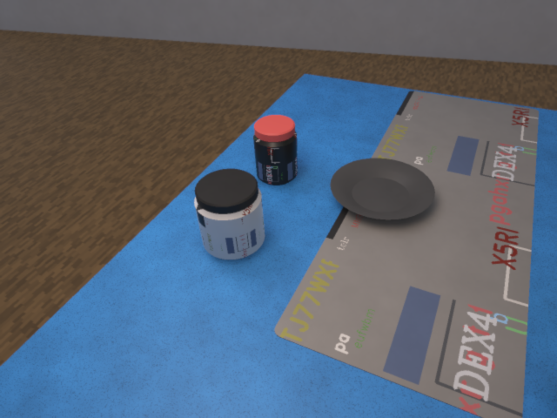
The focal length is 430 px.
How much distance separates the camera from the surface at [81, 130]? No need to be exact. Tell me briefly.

About 2619 millimeters from the camera.

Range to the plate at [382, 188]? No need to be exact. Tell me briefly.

Around 662 millimeters.

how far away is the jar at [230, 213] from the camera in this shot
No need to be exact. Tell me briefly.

515 millimeters.

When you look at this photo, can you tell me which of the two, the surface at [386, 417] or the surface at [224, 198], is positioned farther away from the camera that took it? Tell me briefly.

The surface at [224, 198], it's more distant.

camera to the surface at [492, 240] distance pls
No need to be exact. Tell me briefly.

About 571 millimeters.

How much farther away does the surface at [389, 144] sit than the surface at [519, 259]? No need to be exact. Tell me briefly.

It's 224 millimeters deeper.

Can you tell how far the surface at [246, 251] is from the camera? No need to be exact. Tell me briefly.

Estimated at 555 millimeters.

